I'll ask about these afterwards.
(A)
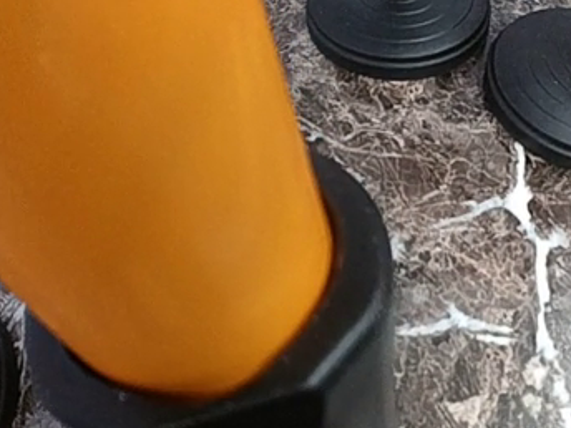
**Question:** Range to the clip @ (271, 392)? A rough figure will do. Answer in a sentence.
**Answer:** As far as I can tell, the clip @ (271, 392) is 0.05 m from the camera.

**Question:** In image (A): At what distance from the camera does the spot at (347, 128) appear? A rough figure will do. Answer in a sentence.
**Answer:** The spot at (347, 128) lies at roughly 0.30 m from the camera.

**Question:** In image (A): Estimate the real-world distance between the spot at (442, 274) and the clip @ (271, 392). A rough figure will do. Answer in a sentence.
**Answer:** The straight-line distance between the spot at (442, 274) and the clip @ (271, 392) is 0.21 m.

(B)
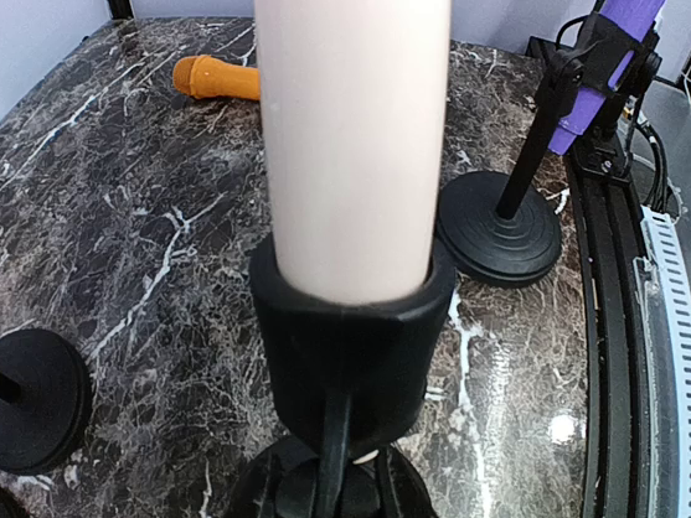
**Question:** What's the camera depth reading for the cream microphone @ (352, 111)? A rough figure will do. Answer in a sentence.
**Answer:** The camera sees the cream microphone @ (352, 111) at a depth of 0.05 m.

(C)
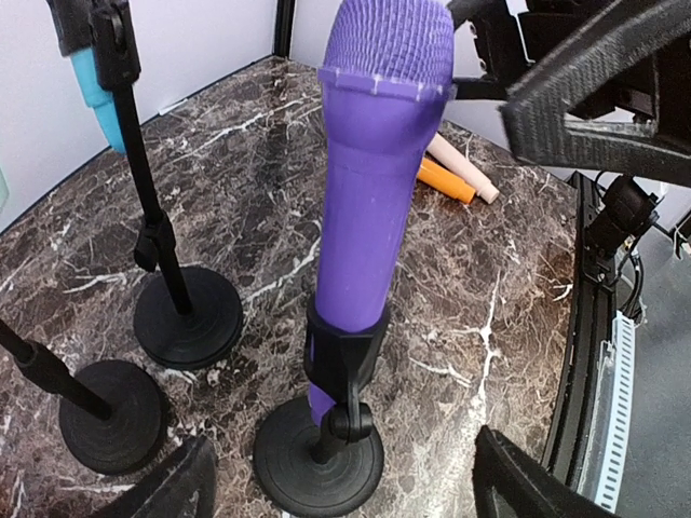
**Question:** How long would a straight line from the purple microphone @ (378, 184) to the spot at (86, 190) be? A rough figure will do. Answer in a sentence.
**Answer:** The straight-line distance between the purple microphone @ (378, 184) and the spot at (86, 190) is 0.48 m.

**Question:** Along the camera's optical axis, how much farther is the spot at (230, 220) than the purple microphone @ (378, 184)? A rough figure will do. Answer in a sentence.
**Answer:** Along the optical axis, the spot at (230, 220) lies beyond the purple microphone @ (378, 184) by 0.31 m.

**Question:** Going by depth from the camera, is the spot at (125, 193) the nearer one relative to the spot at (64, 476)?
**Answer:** no

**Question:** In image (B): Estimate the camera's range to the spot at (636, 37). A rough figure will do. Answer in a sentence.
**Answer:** The image puts the spot at (636, 37) at a depth of 0.19 m.

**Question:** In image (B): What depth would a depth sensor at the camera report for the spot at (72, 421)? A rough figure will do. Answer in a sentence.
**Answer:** Seen from the camera, the spot at (72, 421) lies at a depth of 0.22 m.

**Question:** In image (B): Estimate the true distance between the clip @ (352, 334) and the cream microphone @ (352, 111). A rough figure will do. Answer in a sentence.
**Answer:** Between the clip @ (352, 334) and the cream microphone @ (352, 111), the distance is 0.03 m.

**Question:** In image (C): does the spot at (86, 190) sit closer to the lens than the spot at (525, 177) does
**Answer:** yes

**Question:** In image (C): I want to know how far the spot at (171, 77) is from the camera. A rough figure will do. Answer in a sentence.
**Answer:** The camera is separated from the spot at (171, 77) by 0.56 m.

